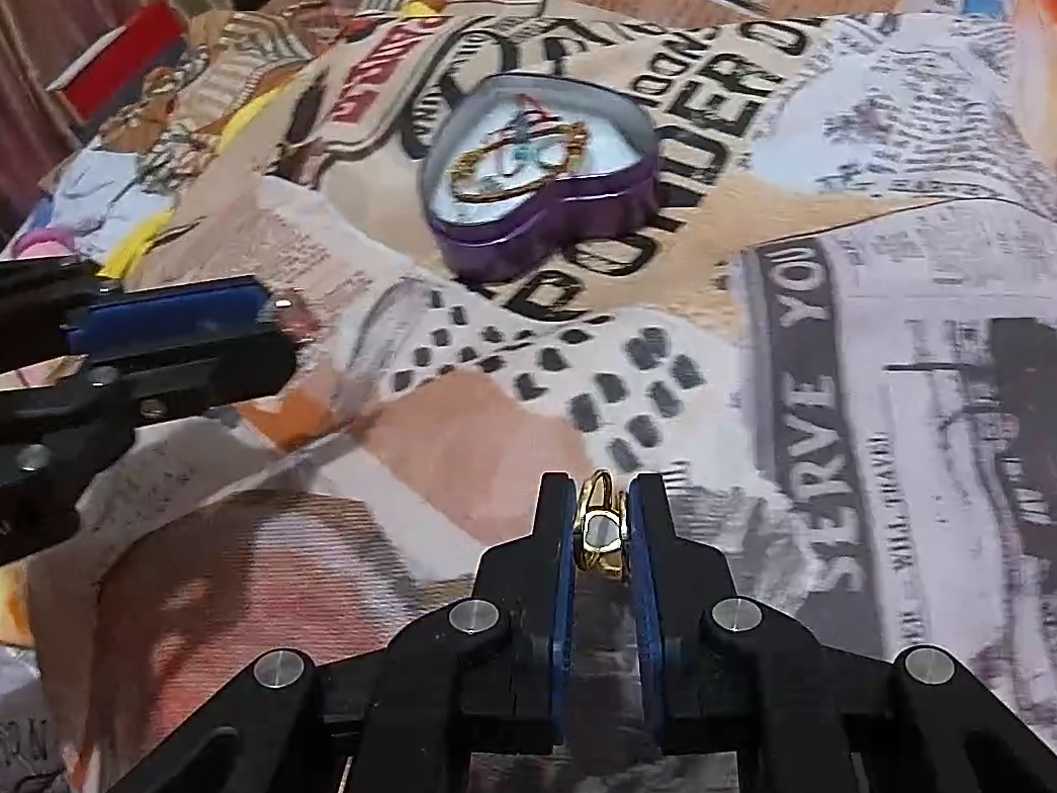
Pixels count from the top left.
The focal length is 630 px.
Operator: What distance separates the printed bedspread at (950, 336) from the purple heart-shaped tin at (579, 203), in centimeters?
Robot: 14.7 centimeters
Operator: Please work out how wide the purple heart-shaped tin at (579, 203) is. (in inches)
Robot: 4.0 inches
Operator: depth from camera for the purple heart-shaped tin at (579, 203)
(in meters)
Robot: 0.243 meters
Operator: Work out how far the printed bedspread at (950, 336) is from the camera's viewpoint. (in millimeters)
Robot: 179 millimeters
